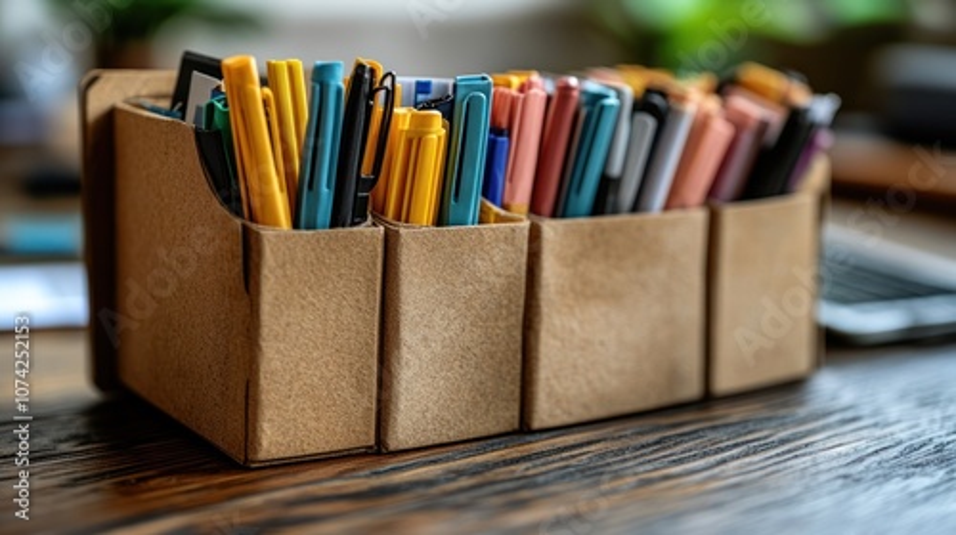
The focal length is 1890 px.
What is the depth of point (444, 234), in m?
0.760
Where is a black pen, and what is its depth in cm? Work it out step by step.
Position in the image: (352, 144)
Endpoints: (341, 226), (364, 64)
Apparent size = √((364 - 341)² + (226 - 64)²) = 164 px
True size ≈ 6.3 cm
Depth = focal length × true size / apparent size = 1890 × 6.3 / 164 = 72.6 cm
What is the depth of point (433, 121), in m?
0.744
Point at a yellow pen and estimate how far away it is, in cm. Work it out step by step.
Position in the image: (255, 144)
Endpoints: (234, 56), (274, 226)
Apparent size = √((274 - 234)² + (226 - 56)²) = 175 px
True size ≈ 6.7 cm
Depth = focal length × true size / apparent size = 1890 × 6.7 / 175 = 72.4 cm
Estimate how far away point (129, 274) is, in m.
0.837
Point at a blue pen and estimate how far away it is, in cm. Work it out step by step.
Position in the image: (320, 148)
Endpoints: (312, 228), (331, 62)
Apparent size = √((331 - 312)² + (228 - 62)²) = 167 px
True size ≈ 6.4 cm
Depth = focal length × true size / apparent size = 1890 × 6.4 / 167 = 72.4 cm
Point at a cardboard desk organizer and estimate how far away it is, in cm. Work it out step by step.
Position in the image: (421, 306)
Endpoints: (94, 283), (811, 329)
Apparent size = √((811 - 94)² + (329 - 283)²) = 718 px
True size ≈ 30.1 cm
Depth = focal length × true size / apparent size = 1890 × 30.1 / 718 = 79.2 cm
